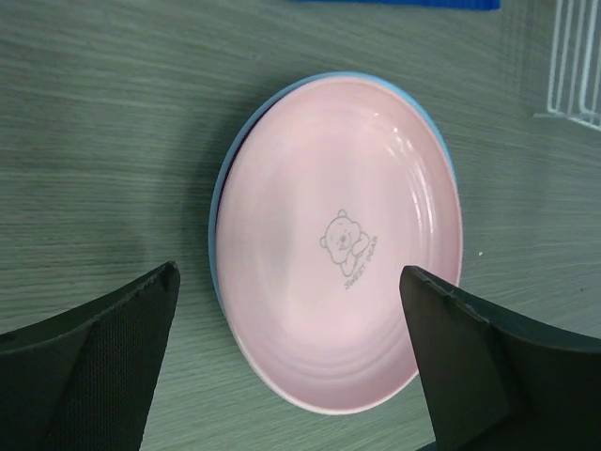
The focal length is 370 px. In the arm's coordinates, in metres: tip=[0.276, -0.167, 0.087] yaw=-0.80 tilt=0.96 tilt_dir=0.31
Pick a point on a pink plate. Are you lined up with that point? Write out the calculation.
Pink plate: at (341, 197)
Going straight down, the gripper lands at: (242, 258)
Gap right in the picture ≈ 0.072 m
Gap up in the picture ≈ 0.033 m
Picture right, in the arm's axes = (cos(yaw), sin(yaw)) = (cos(-0.80), sin(-0.80)) = (0.697, -0.717)
Picture up, in the arm's axes = (-sin(yaw), cos(yaw)) = (0.717, 0.697)
Move = gap right * picture right + gap up * picture up = 0.072 * (0.697, -0.717) + 0.033 * (0.717, 0.697) = (0.074, -0.029) m
Goal = tip + move = (0.276, -0.167) + (0.074, -0.029) = (0.350, -0.196) m
Length of the move = sqrt(0.074^2 + (-0.029)^2) = 0.079 m
Lined up (within 0.02 m)? 0.079 >= 0.02, so no
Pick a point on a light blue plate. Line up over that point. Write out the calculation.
Light blue plate: at (257, 115)
Going straight down, the gripper lands at: (242, 258)
Gap right in the picture ≈ 0.005 m
Gap up in the picture ≈ 0.073 m
Picture right, in the arm's axes = (cos(yaw), sin(yaw)) = (cos(-0.80), sin(-0.80)) = (0.697, -0.717)
Picture up, in the arm's axes = (-sin(yaw), cos(yaw)) = (0.717, 0.697)
Move = gap right * picture right + gap up * picture up = 0.005 * (0.697, -0.717) + 0.073 * (0.717, 0.697) = (0.056, 0.047) m
Goal = tip + move = (0.276, -0.167) + (0.056, 0.047) = (0.332, -0.120) m
Length of the move = sqrt(0.056^2 + 0.047^2) = 0.073 m
Lined up to begin with (within 0.02 m)? 0.073 >= 0.02, so no
